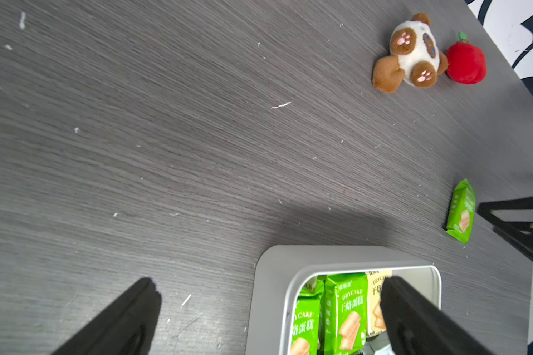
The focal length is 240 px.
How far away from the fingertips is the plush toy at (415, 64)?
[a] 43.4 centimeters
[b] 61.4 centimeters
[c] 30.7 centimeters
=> c
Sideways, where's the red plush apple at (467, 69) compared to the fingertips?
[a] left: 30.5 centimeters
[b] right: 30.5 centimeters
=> b
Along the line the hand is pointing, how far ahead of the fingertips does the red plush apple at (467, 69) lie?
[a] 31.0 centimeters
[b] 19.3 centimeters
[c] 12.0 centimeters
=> a
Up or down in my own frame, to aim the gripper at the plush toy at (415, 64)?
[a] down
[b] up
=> b
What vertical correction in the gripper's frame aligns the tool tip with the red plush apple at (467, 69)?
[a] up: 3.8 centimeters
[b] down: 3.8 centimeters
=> a
